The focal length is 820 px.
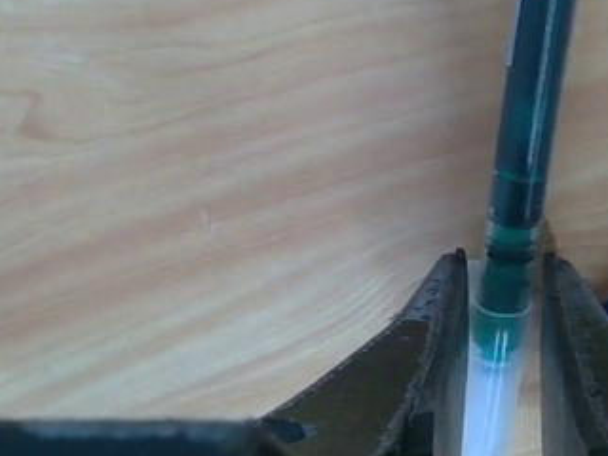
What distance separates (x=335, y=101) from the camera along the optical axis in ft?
0.497

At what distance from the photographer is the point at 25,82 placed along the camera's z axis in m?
0.176

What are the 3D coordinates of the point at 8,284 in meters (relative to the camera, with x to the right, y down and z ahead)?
(-0.061, 0.012, 0.198)

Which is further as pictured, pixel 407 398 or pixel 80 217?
pixel 80 217

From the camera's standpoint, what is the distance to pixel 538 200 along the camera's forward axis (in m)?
0.139

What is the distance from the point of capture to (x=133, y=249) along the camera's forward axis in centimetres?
18.2

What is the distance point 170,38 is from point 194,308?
0.184ft

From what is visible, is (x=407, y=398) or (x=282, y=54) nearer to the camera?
(x=407, y=398)

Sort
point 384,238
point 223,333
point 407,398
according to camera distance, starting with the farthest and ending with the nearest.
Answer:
1. point 223,333
2. point 384,238
3. point 407,398

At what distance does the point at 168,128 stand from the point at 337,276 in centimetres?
4.3

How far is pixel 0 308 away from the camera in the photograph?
20.2 centimetres

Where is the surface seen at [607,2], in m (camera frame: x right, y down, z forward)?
(0.049, -0.037, 0.126)

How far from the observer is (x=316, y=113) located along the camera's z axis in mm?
154

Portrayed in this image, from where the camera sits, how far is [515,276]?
0.145 metres

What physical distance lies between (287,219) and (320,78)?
0.029 m

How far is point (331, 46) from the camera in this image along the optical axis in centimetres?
14.8

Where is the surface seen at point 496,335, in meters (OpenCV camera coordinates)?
(0.036, 0.020, 0.151)

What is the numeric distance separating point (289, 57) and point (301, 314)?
53 mm

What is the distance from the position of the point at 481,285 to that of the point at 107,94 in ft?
0.264

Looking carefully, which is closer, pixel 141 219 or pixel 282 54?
pixel 282 54

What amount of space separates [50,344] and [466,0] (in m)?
0.122

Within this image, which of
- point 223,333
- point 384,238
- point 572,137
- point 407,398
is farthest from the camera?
point 223,333

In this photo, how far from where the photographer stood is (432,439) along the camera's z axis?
0.073 metres
